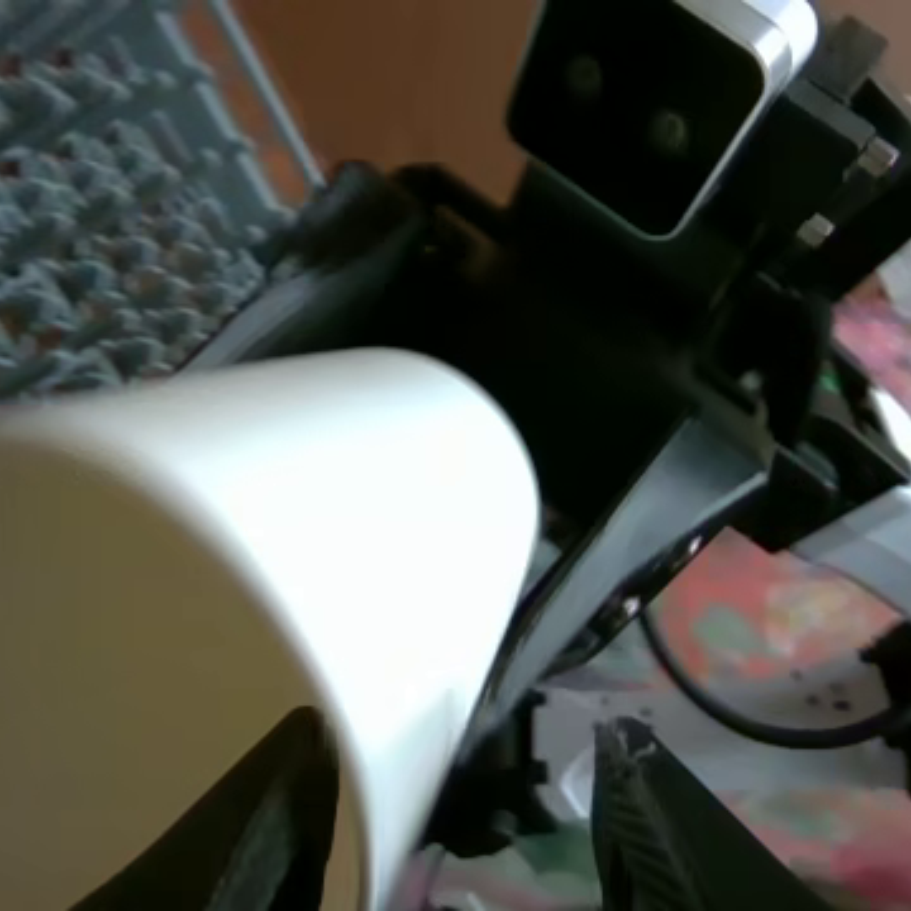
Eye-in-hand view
[request] Compute the distance between the fingertips and the white cup. In metres, please. Digits only.
[reply] 0.041
